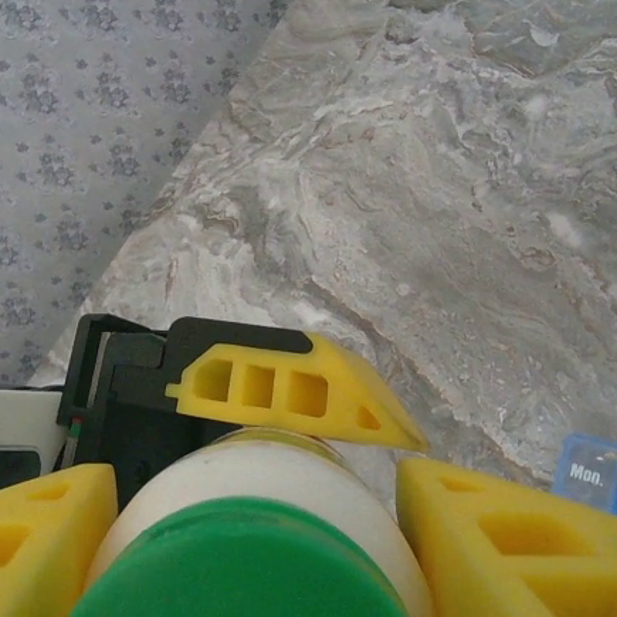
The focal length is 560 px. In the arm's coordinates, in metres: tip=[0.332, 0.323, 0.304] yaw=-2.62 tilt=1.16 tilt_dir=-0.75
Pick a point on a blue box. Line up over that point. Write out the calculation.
Blue box: at (590, 464)
Spot straight below the gripper: (253, 486)
Error right in the image ≈ 0.034 m
Error up in the image ≈ 0.059 m
Image right, in the arm's axes = (cos(yaw), sin(yaw)) = (cos(-2.62), sin(-2.62)) = (-0.867, -0.498)
Image up, in the arm's axes = (-sin(yaw), cos(yaw)) = (0.498, -0.867)
Move = error right × image right + error up × image up = 0.034 × (-0.867, -0.498) + 0.059 × (0.498, -0.867) = (0.000, -0.068) m
Target = tip + move = (0.332, 0.323) + (0.000, -0.068) = (0.332, 0.255) m
Distance to move = √(0.000² + (-0.068)²) = 0.068 m
Lined up before the move (within 0.02 m)? 0.068 ≥ 0.02, so no
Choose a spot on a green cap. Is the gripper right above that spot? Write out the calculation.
Green cap: at (237, 556)
Spot straight below the gripper: (253, 486)
Error right in the image ≈ 0.015 m (measured parallel to the ground, though from here the point appears left of the landing spot)
Error up in the image ≈ -0.016 m
Image right, in the arm's axes = (cos(yaw), sin(yaw)) = (cos(-2.62), sin(-2.62)) = (-0.867, -0.498)
Image up, in the arm's axes = (-sin(yaw), cos(yaw)) = (0.498, -0.867)
Move = error right × image right + error up × image up = 0.015 × (-0.867, -0.498) + (-0.016) × (0.498, -0.867) = (-0.021, 0.006) m
Target = tip + move = (0.332, 0.323) + (-0.021, 0.006) = (0.311, 0.329) m
Distance to move = √((-0.021)² + 0.006²) = 0.022 m
Lined up (within 0.02 m)? 0.022 ≥ 0.02, so no
